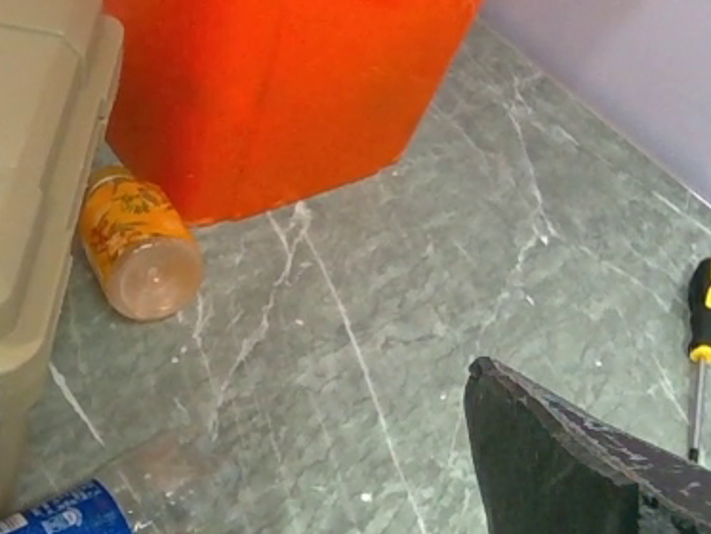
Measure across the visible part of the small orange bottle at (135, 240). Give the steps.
True span ~ 6.2 cm
Edge pixels: (90, 265), (179, 218)
Span in the image = sqrt((179 - 90)**2 + (265 - 218)**2) = 101 px
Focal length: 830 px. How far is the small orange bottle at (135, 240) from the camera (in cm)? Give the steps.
Distance = focal length * true span / span in the image = 830 * 6.2 / 101 = 51.0 cm
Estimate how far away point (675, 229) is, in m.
0.72
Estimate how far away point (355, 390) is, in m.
0.54
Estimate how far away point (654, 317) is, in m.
0.65
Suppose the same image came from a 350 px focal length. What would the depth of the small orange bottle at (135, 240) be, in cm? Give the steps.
Distance = focal length * true span / span in the image = 350 * 6.2 / 101 = 21.5 cm
